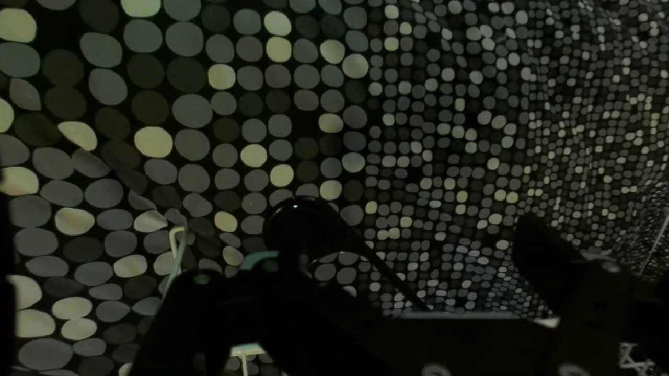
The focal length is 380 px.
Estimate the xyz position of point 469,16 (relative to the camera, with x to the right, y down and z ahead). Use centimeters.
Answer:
(12.5, -16.5, 36.5)

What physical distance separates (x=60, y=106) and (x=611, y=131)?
52.5 centimetres

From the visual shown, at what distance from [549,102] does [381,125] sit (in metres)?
0.177

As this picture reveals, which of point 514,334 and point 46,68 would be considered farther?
point 46,68

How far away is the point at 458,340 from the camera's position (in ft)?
0.287

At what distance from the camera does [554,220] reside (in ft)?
1.386

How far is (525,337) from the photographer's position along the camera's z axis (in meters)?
0.089

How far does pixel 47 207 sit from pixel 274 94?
0.721 ft

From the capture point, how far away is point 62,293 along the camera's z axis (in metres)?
0.371

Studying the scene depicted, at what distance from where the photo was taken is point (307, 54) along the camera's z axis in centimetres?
33.5

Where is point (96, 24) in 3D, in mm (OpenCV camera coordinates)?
(-189, -130, 303)

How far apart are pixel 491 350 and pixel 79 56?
1.158 ft

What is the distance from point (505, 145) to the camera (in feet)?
1.261

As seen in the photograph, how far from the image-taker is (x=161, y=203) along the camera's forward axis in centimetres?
36.6

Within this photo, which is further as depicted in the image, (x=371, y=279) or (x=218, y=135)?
(x=371, y=279)

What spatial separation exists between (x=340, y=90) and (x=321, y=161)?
68mm

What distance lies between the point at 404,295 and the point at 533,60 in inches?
11.10

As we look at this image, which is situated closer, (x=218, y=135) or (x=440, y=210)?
(x=218, y=135)

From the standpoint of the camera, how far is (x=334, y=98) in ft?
1.132

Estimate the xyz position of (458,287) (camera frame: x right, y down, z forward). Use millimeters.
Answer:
(144, 117, 457)

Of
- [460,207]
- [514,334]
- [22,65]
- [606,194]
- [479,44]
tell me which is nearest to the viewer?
[514,334]

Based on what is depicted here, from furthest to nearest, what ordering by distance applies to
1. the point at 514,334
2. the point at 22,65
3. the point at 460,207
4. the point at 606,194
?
1. the point at 606,194
2. the point at 460,207
3. the point at 22,65
4. the point at 514,334

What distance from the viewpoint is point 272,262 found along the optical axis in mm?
115
